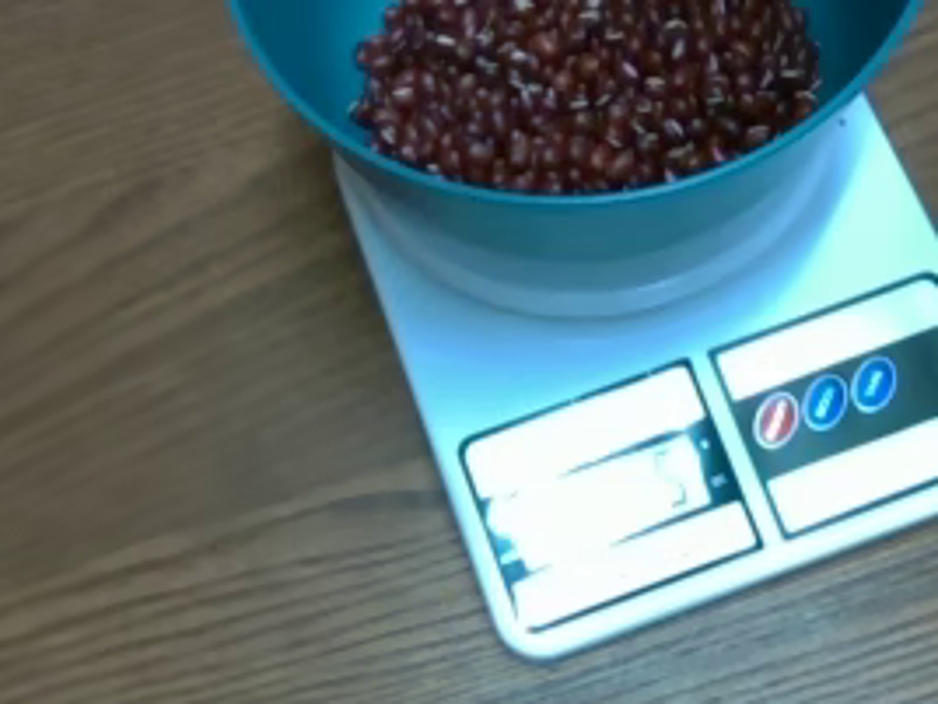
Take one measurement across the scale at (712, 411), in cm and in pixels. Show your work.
Physical size ≈ 15.0 cm
Opposite edges: (425, 418), (931, 231)
Size in the image = √((931 - 425)² + (418 - 231)²) = 539 px
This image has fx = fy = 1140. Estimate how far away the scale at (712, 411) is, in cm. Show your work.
Distance from the camera = focal length × physical size / size in the image = 1140 × 15.0 / 539 = 31.7 cm
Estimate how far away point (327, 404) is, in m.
0.337
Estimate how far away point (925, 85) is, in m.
0.356
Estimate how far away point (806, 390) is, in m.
0.309
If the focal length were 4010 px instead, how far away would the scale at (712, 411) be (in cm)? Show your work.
Distance from the camera = focal length × physical size / size in the image = 4010 × 15.0 / 539 = 111.6 cm
